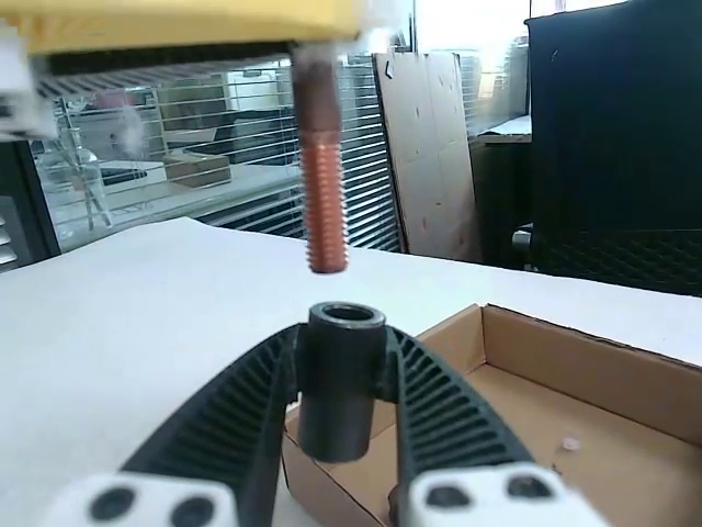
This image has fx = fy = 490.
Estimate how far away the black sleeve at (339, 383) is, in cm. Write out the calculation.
True span ~ 4.2 cm
Edges: (334, 462), (345, 303)
Span in the image = sqrt((345 - 334)**2 + (462 - 303)**2) = 159 px
Distance = focal length * true span / span in the image = 490 * 4.2 / 159 = 12.9 cm
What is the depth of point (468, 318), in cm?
30.8
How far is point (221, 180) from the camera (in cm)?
81.5
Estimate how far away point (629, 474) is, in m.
0.231
